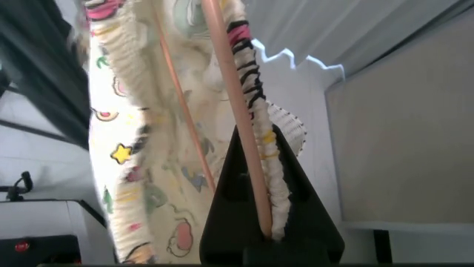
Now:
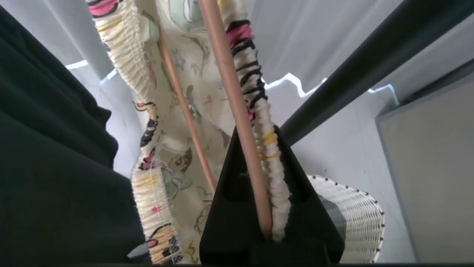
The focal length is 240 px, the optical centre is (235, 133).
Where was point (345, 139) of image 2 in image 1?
[296, 104]
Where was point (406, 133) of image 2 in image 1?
[346, 102]
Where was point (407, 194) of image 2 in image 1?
[340, 153]
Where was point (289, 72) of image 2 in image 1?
[255, 36]
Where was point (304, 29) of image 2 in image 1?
out of view
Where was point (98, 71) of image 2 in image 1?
[78, 2]
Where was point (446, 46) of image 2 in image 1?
[382, 31]
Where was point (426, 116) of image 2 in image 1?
[361, 87]
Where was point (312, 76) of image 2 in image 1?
[275, 43]
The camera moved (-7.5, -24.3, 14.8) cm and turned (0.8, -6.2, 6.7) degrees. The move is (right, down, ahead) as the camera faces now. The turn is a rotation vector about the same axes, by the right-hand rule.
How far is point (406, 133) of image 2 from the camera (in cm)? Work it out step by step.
In image 1: (346, 102)
Lens distortion: small
With the camera's turn undone = (346, 102) rotated by (-0.8, 6.2, -6.7) degrees = (374, 89)
Shift in y = 89 − 133 = -44 px
Pixels from centre = 89 − 133 = -44 px
Depth = (focal length × move down − pixels from centre × move ahead) / shift = (240 × (-24.3) − (-44) × 14.8) / (-44) = (-5832 − (-651.2)) / (-44) = -5180.8 / (-44) = 117.7 cm
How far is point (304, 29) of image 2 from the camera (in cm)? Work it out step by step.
In image 1: out of view, so can't triangulate
Estimated depth ≈ 91.0 cm
